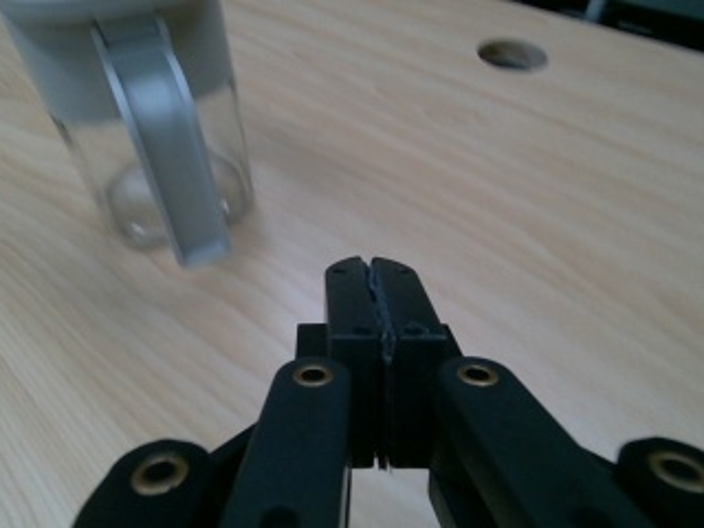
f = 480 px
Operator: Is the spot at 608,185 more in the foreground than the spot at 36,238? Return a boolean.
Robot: false
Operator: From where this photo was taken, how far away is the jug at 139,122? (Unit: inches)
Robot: 6.0 in
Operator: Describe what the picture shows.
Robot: A closed black gripper is above a light wood-grain tabletop, with a clear jug with a grey lid and handle at the upper left and a round hole in the table at the upper right.
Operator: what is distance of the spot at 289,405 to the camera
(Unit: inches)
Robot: 2.5 in
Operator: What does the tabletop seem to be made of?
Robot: Wood or wood-look laminate
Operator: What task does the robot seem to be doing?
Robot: The gripper seems to be near a jug on the table, perhaps about to grasp it, though it isn't holding anything yet.
